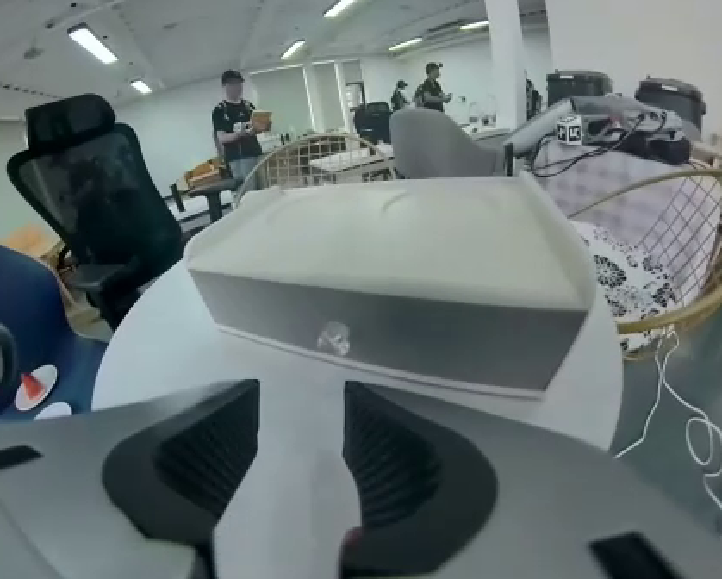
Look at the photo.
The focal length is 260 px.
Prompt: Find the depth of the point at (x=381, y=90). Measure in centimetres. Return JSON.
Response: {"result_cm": 505.5}

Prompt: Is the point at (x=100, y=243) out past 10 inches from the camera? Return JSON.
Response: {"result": true}

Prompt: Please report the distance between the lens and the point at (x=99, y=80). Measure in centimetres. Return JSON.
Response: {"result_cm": 204.7}

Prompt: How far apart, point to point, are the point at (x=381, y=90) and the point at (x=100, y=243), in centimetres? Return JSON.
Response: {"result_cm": 644.4}

